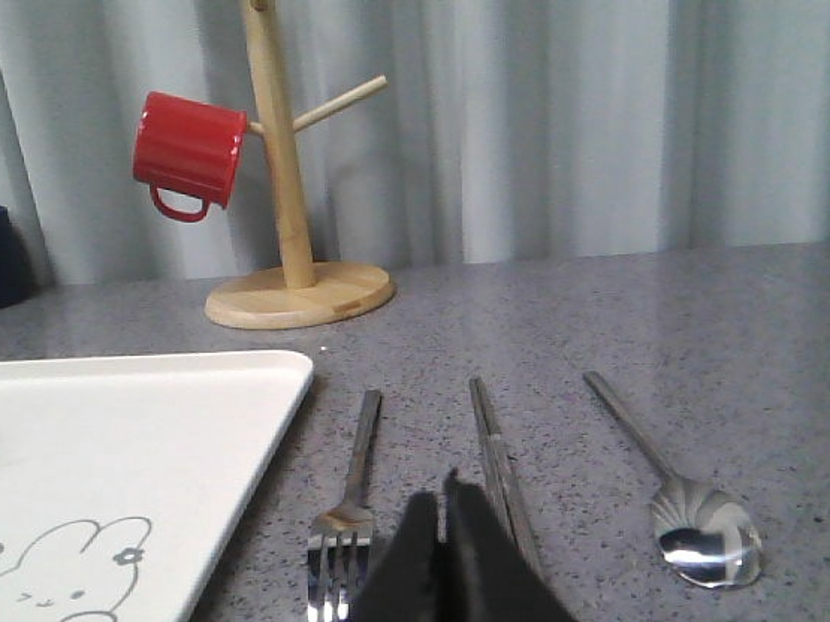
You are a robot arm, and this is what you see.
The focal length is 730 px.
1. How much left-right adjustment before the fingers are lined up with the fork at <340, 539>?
Left: 1.5 inches.
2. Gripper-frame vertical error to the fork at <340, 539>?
Down: 3.5 inches.
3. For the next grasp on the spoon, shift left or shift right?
Right.
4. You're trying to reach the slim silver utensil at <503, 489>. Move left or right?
Right.
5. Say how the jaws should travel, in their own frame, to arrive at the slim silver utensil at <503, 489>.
Right: 1.0 inches, then down: 3.9 inches, then forward: 6.9 inches.
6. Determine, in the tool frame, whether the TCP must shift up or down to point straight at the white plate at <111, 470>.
Down.
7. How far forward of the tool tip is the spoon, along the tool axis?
5.1 inches.
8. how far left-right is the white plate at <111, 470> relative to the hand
Left: 6.2 inches.
